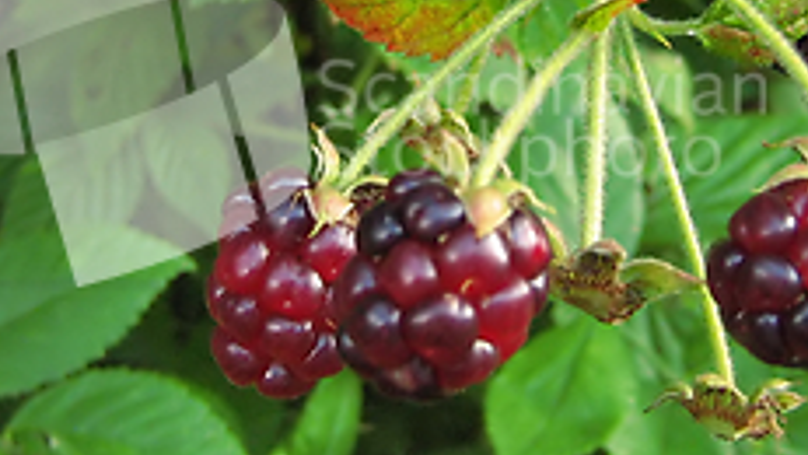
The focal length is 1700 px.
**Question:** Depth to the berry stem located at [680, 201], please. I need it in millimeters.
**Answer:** 120 mm

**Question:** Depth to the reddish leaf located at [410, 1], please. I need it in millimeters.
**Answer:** 124 mm

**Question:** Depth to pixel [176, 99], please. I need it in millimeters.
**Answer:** 202 mm

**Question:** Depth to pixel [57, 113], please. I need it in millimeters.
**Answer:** 202 mm

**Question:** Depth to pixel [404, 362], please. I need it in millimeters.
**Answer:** 107 mm

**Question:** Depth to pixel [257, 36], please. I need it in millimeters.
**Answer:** 204 mm

